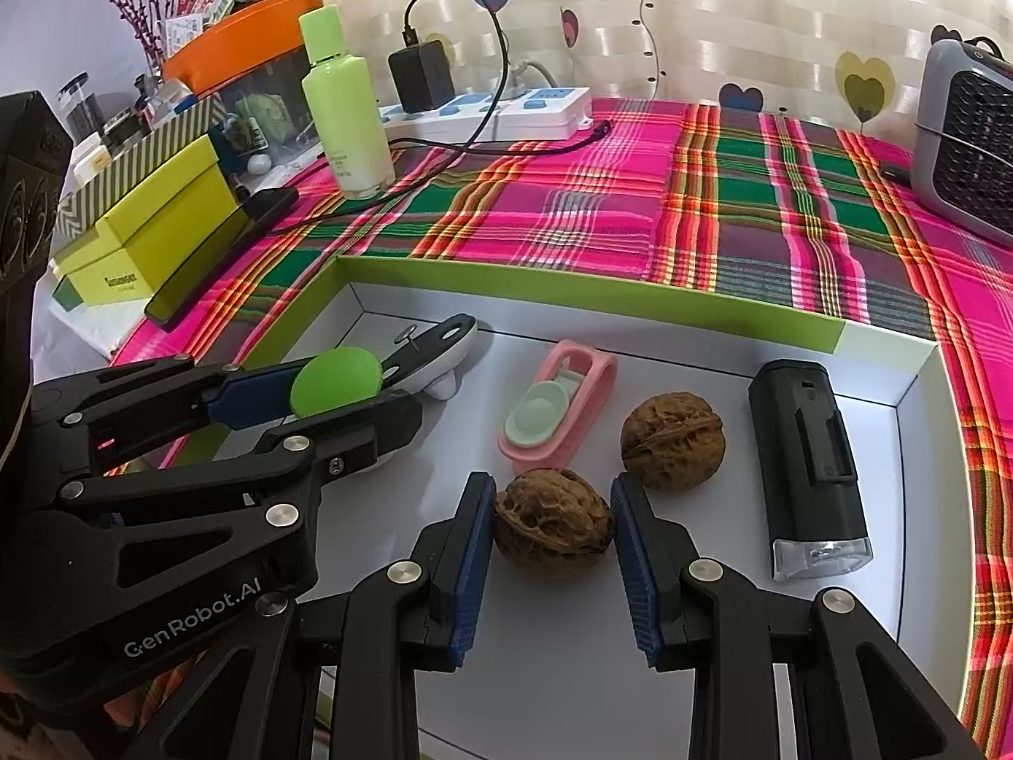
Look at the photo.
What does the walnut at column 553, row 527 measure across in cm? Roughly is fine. Probably around 3 centimetres.
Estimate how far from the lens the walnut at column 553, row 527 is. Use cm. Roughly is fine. That's 10 centimetres.
